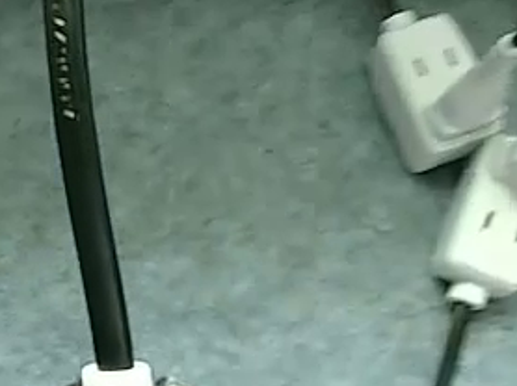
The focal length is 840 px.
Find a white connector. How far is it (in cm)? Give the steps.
Position in the image: (439, 95)
Endpoints: (411, 171), (458, 26)
Size in the image = √((458 − 411)² + (171 − 26)²) = 152 px
Actual size ≈ 5.3 cm
Depth = focal length × actual size / size in the image = 840 × 5.3 / 152 = 29.3 cm
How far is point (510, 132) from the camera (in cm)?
30.7
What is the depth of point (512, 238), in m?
0.277
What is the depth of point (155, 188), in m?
0.300
